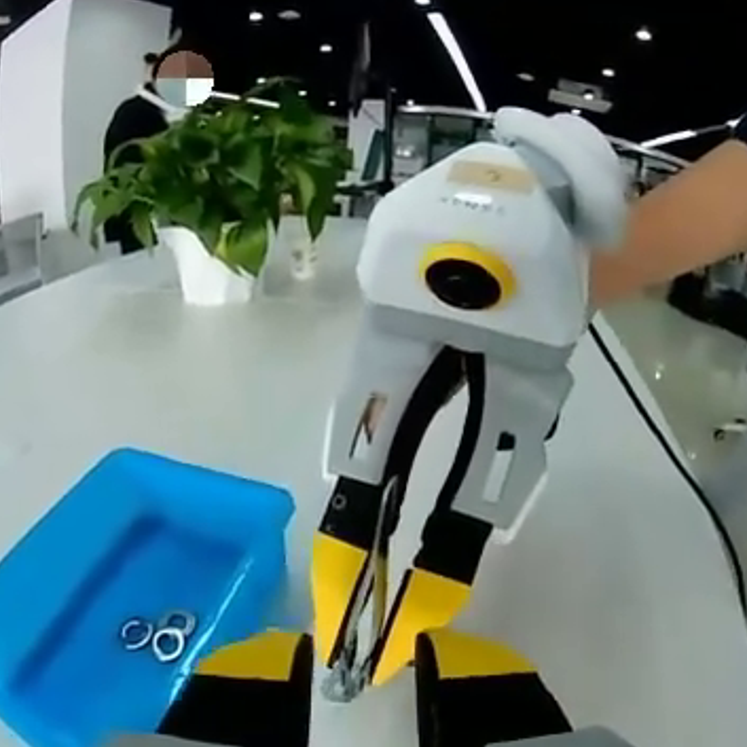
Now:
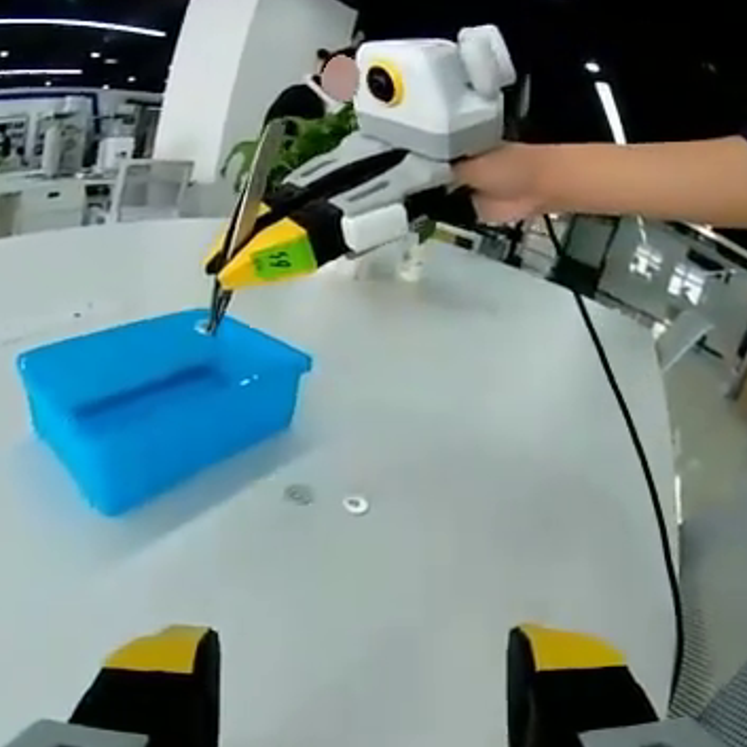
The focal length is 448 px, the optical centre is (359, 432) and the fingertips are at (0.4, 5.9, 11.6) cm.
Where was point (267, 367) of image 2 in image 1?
[238, 519]
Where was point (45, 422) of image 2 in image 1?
out of view
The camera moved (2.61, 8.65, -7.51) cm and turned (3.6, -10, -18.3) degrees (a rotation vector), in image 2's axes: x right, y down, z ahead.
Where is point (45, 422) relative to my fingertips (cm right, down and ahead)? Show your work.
Match in image 1: out of view, so can't triangulate
Depth: about 20.9 cm
Right of the camera: about -17.9 cm
Down from the camera: about -0.6 cm
Offset = (right, down, depth) - fingertips = (-17.9, -0.6, 20.9) - (0.4, 5.9, 11.6) = (-18.3, -6.5, 9.3) cm
Would closing now pinch that exact spot? no
